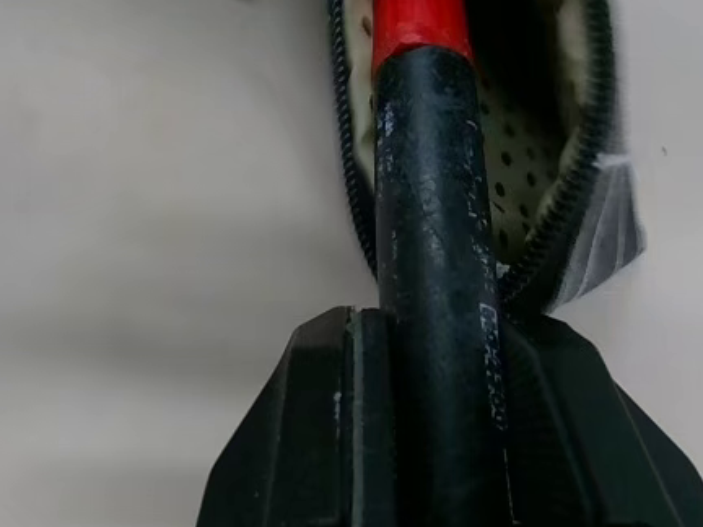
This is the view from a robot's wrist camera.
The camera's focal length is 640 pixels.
Find the distance between point <495, 454> and the camera.
Answer: 7.3 cm
Point <305, 417> and the red marker @ <423, 132>: distance?
Answer: 4.6 cm
Please report the distance between the lens and the red marker @ <423, 132>.
Answer: 9.2 cm
Between point <130, 65> and point <461, 355>, what's closest to the camera?
Answer: point <461, 355>
Which one is less deep in the scene, point <454, 309> or point <617, 475>?
Answer: point <617, 475>
What's the distance from my viewpoint to point <305, 417>?
Answer: 6.6 cm
Estimate the true distance between point <617, 475> and point <130, 65>.
Answer: 13.8 cm
